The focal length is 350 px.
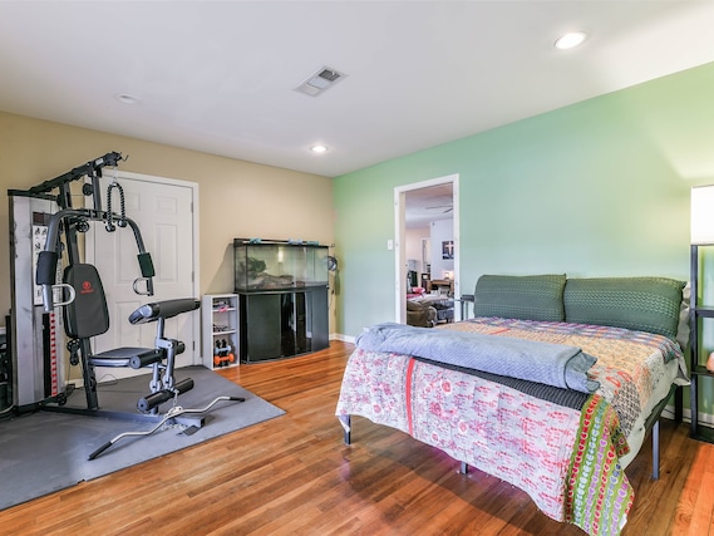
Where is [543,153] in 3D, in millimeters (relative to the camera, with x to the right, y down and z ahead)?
(1762, -1080, 3325)

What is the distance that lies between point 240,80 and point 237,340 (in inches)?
114

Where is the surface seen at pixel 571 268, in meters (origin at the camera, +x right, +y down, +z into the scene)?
(1.92, 0.00, 3.17)

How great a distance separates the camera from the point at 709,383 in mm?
2558

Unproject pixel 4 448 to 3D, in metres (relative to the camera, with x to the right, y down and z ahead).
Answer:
(-2.29, 1.17, 2.16)

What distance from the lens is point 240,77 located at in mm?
2532

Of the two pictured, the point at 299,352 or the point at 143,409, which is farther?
the point at 299,352

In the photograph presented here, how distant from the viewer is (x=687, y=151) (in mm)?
2626

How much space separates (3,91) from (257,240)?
2.56 metres

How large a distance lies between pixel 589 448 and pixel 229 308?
153 inches

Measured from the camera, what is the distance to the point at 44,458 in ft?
6.74

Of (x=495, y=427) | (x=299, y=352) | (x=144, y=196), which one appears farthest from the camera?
(x=299, y=352)

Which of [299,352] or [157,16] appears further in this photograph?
[299,352]

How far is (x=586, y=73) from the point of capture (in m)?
2.60

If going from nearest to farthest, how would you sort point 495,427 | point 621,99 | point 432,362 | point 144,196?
point 495,427, point 432,362, point 621,99, point 144,196

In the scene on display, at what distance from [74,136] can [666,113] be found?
17.1ft

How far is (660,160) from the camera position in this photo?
2.73 metres

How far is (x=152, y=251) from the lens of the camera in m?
3.83

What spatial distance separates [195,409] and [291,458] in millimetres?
1115

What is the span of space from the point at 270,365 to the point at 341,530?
2784mm

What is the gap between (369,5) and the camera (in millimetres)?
1858

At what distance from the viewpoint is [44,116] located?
122 inches

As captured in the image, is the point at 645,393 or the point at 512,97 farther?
the point at 512,97
